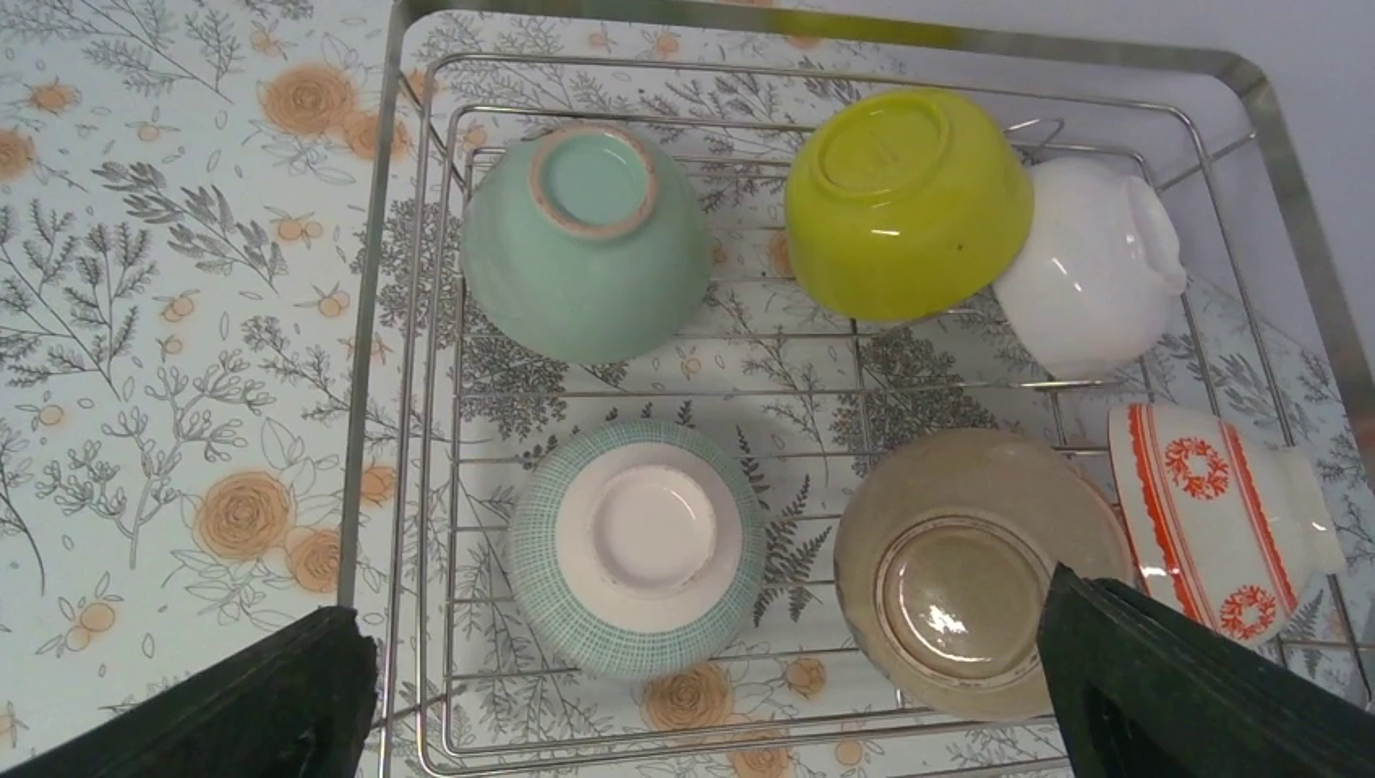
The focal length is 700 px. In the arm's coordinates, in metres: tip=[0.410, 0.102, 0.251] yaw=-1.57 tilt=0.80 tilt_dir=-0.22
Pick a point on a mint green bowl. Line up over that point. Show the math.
Mint green bowl: at (623, 652)
Where the gripper would land: (609, 637)
Gap right in the picture ≈ 0.006 m
Gap up in the picture ≈ -0.005 m
Picture right, in the arm's axes = (cos(yaw), sin(yaw)) = (cos(-1.57), sin(-1.57)) = (0.001, -1.000)
Picture up, in the arm's axes = (-sin(yaw), cos(yaw)) = (1.000, 0.001)
Move = gap right × picture right + gap up × picture up = 0.006 × (0.001, -1.000) + (-0.005) × (1.000, 0.001) = (-0.005, -0.006) m
New position = tip + move = (0.410, 0.102) + (-0.005, -0.006) = (0.405, 0.096) m
Distance to move = √((-0.005)² + (-0.006)²) = 0.008 m
Lined up already (within 0.02 m)? 0.008 < 0.02, so yes
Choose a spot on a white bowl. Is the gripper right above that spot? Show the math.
White bowl: at (1090, 284)
Where the gripper would land: (609, 637)
Gap right in the picture ≈ 0.199 m
Gap up in the picture ≈ 0.144 m
Picture right, in the arm's axes = (cos(yaw), sin(yaw)) = (cos(-1.57), sin(-1.57)) = (0.001, -1.000)
Picture up, in the arm's axes = (-sin(yaw), cos(yaw)) = (1.000, 0.001)
Move = gap right × picture right + gap up × picture up = 0.199 × (0.001, -1.000) + 0.144 × (1.000, 0.001) = (0.144, -0.199) m
New position = tip + move = (0.410, 0.102) + (0.144, -0.199) = (0.554, -0.097) m
Distance to move = √(0.144² + (-0.199)²) = 0.246 m
Lined up (within 0.02 m)? 0.246 ≥ 0.02, so no
